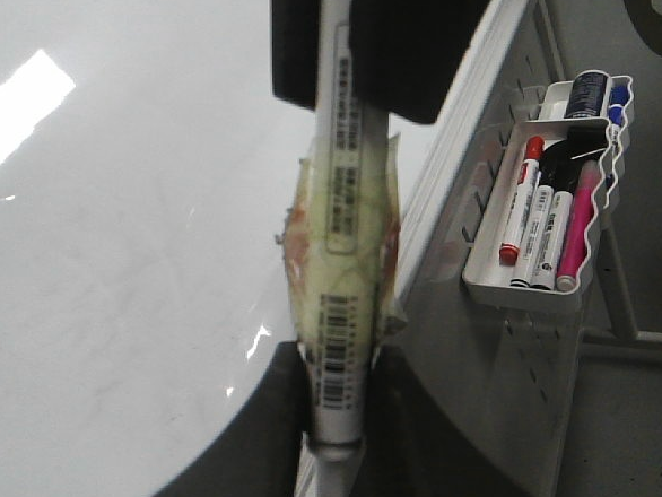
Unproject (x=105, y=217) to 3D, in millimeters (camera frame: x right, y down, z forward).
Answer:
(-95, -13, 237)

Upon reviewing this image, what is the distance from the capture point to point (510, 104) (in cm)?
52.3

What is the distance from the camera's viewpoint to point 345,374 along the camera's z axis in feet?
0.31

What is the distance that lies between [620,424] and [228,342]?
973 mm

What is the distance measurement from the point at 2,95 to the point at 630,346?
3.435 feet

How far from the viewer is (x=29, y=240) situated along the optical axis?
0.734 ft

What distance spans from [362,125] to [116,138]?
0.20 meters

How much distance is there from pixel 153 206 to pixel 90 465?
0.344 ft

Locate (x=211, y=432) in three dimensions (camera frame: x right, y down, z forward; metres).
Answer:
(-0.045, 0.069, 0.215)

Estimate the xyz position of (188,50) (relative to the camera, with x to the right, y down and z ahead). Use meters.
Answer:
(-0.074, -0.103, 0.287)

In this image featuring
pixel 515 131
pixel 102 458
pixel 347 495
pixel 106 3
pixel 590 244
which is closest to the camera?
pixel 347 495

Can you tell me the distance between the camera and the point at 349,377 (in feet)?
0.31

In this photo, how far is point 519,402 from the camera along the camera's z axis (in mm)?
540

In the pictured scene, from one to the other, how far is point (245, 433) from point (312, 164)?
0.04 metres

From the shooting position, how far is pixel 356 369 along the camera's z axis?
9.6cm

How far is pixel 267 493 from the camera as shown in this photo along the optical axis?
66mm

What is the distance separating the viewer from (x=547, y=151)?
50.4 cm

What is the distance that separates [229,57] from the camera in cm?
29.4

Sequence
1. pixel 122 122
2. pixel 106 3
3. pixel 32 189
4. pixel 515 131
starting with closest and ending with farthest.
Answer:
1. pixel 32 189
2. pixel 122 122
3. pixel 106 3
4. pixel 515 131

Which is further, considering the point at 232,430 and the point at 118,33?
the point at 118,33

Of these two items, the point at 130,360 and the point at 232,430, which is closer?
the point at 232,430

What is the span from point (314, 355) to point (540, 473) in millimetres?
583

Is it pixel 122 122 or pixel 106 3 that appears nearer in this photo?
pixel 122 122
